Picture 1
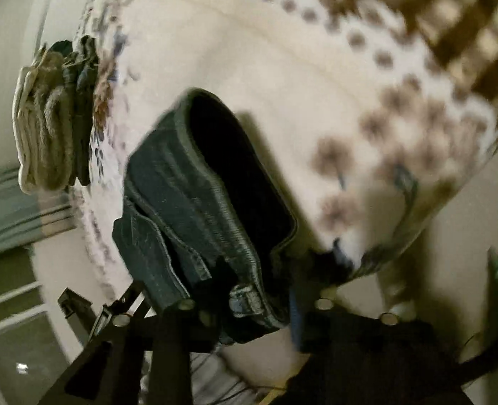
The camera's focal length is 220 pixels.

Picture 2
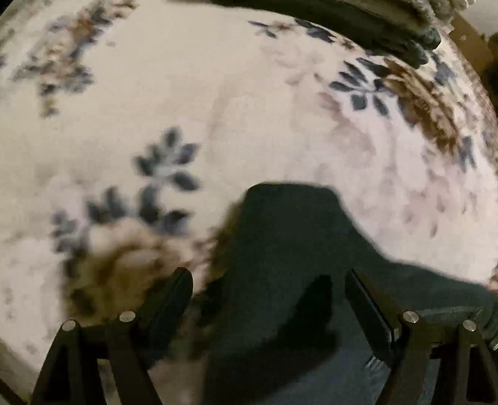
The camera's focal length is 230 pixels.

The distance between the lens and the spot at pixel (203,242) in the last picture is 172 millimeters.
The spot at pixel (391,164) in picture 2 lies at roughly 190 millimeters from the camera.
